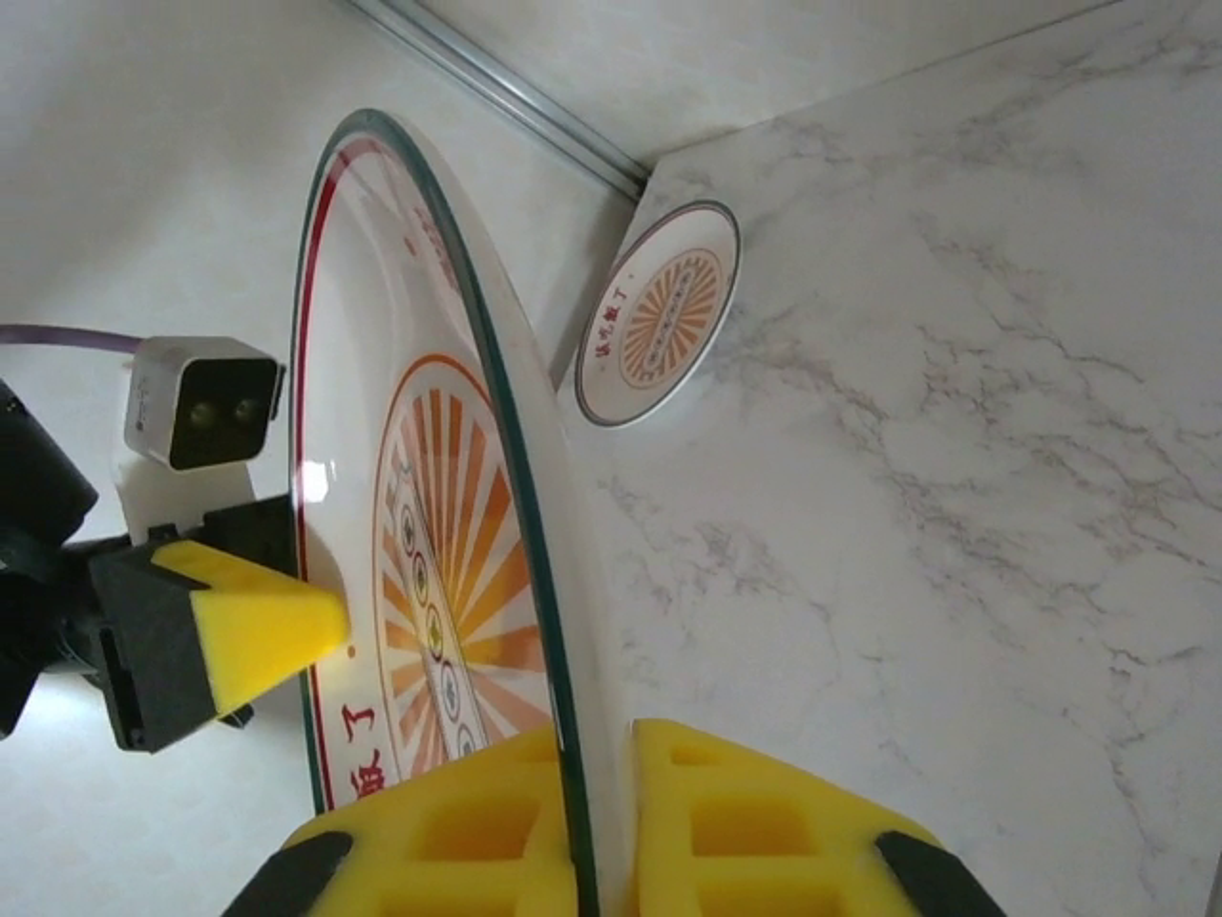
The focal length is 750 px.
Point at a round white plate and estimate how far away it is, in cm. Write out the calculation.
Location: (663, 304)
Edges: (603, 425), (714, 203)
Span in pixels = sqrt((714 - 603)^2 + (425 - 203)^2) = 248 px
Physical span: about 19.6 cm
Depth = focal length * physical span / span in pixels = 750 * 19.6 / 248 = 59.3 cm
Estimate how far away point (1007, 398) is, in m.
0.35
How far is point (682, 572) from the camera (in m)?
0.49
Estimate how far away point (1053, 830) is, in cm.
27.2
